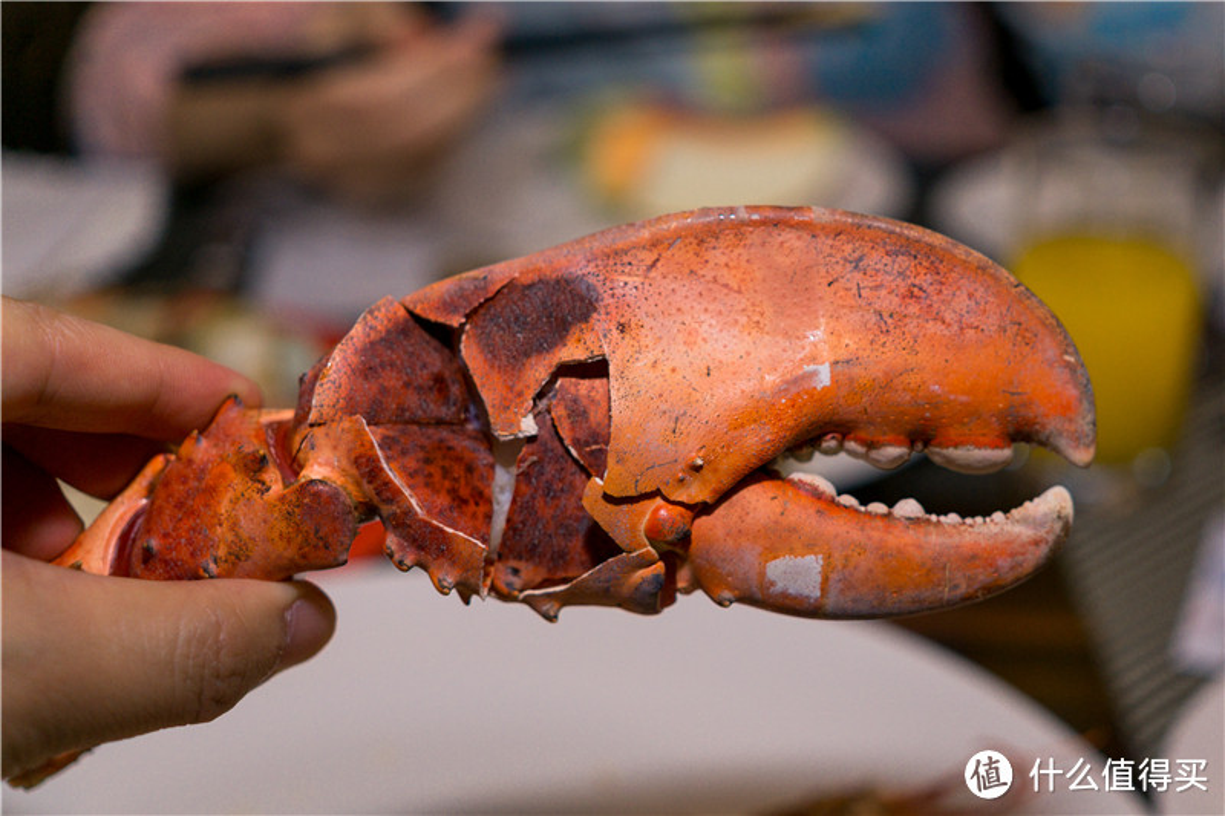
So how long's the lobster claw tip at pixel (864, 550)? Use centimetres.

6.3 centimeters

Depth-wise, which is further back, the lobster claw tip at pixel (864, 550) or the yellow glass at pixel (1123, 329)?

the yellow glass

Can you estimate how wide the lobster claw tip at pixel (864, 550) actually is? Use centimetres.

1.8 centimeters

